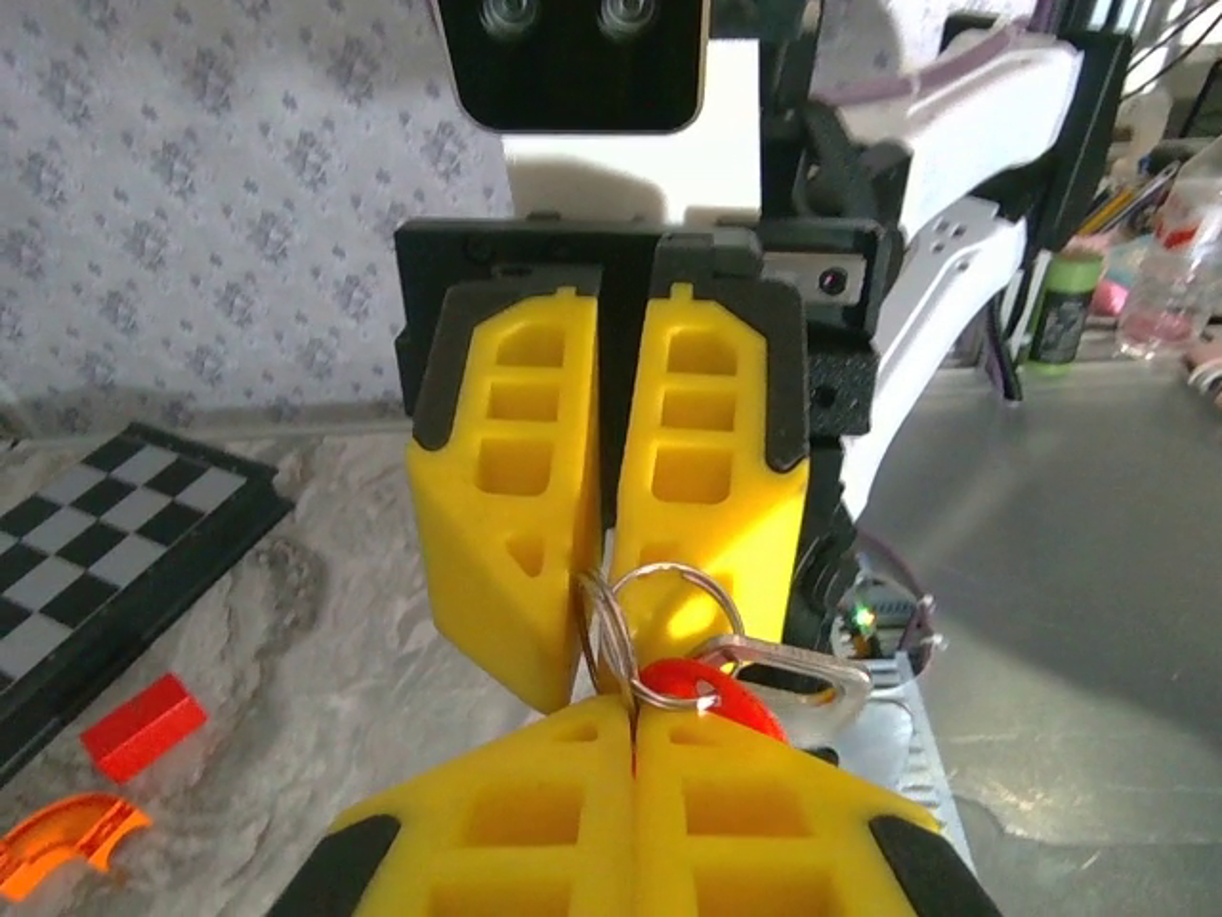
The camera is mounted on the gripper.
> If you measured from the camera, would the red block or the checkerboard be closer?
red block
